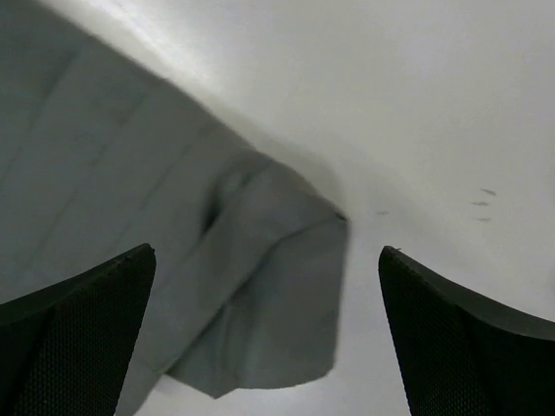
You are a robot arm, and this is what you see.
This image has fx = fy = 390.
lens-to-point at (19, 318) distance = 3.1 inches
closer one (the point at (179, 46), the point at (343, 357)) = The point at (179, 46)
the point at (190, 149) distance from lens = 10.3 inches
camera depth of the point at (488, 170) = 11.8 inches
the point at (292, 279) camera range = 11.3 inches
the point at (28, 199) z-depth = 10.5 inches
